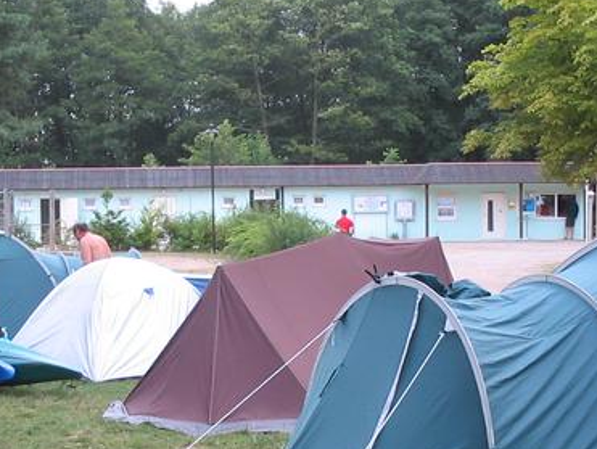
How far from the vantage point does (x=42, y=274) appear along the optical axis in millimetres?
16934

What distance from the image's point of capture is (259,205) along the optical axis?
40725mm

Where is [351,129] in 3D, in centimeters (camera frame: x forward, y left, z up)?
(5465, -246, 436)

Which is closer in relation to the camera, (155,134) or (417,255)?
(417,255)

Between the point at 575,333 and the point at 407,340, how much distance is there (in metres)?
1.06

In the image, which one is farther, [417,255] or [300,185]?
[300,185]

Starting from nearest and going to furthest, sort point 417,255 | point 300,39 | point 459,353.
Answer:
1. point 459,353
2. point 417,255
3. point 300,39

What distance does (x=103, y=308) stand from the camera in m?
13.3

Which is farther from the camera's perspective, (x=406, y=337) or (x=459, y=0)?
(x=459, y=0)

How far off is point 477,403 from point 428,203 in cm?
3762

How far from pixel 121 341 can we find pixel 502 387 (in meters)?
7.40

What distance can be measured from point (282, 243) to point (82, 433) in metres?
19.4

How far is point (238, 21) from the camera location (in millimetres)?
54952

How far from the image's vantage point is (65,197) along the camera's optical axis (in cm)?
4220

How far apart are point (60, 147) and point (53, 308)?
4631 centimetres

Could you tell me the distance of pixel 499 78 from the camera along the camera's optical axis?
2341 cm

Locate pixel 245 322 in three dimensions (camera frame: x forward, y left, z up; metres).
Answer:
(10.23, 0.47, -0.86)

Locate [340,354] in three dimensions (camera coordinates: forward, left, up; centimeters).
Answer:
(740, -27, -83)

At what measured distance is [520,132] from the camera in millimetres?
24039

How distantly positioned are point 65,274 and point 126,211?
78.8 feet

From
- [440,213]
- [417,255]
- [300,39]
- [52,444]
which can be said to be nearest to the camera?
[52,444]

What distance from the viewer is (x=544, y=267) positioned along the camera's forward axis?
27850mm

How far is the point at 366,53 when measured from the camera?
2149 inches
